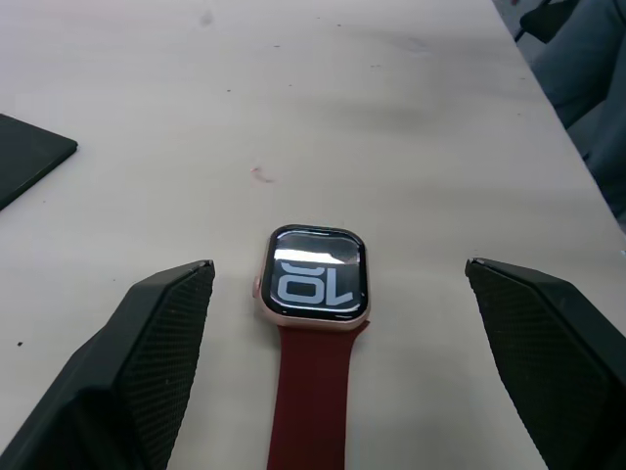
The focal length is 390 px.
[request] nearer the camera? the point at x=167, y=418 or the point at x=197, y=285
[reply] the point at x=167, y=418
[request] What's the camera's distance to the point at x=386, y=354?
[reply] 4.6 inches
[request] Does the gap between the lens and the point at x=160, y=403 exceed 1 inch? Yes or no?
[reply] yes
